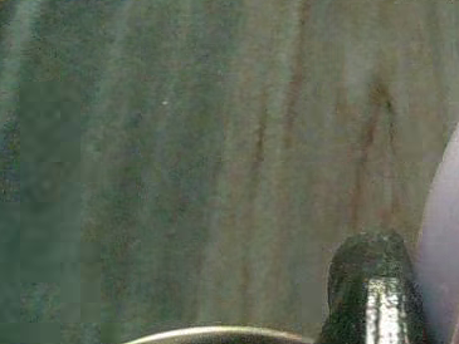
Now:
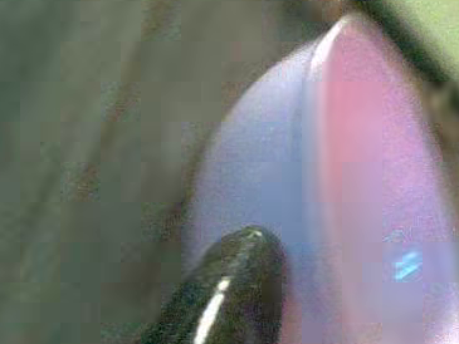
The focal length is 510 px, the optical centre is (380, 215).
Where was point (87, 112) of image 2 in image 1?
[280, 57]
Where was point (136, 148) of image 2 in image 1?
[325, 83]
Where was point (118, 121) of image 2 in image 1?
[306, 61]
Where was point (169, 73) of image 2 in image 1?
[337, 10]
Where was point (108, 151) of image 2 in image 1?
[303, 89]
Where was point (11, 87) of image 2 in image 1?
[221, 46]
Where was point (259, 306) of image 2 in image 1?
on the gripper
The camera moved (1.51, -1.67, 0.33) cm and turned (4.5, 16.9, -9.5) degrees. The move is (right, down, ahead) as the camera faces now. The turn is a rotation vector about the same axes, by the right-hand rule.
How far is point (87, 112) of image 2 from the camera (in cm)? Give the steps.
Same point in image 1: (280, 57)
Lens distortion: small
Corrected for the turn = (280, 57) rotated by (-4.5, -16.9, 9.5) degrees = (142, 58)
Parallax in x = 142 - 87 = 55 px
Pixels from centre = 142 - 380 = -238 px
Depth = (focal length * move right - pixels from centre * move ahead) / parallax = (510 * 1.51 - (-238) * 0.33) / 55 = (770.1 - (-78.54)) / 55 = 848.64 / 55 = 15.4 cm
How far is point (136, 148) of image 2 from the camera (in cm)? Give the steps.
Same point in image 1: (325, 83)
Lens distortion: small
Corrected for the turn = (325, 83) rotated by (-4.5, -16.9, 9.5) degrees = (188, 97)
Parallax in x = 188 - 136 = 52 px
Pixels from centre = 188 - 380 = -192 px
Depth = (focal length * move right - pixels from centre * move ahead) / parallax = (510 * 1.51 - (-192) * 0.33) / 52 = (770.1 - (-63.36)) / 52 = 833.46 / 52 = 16.0 cm
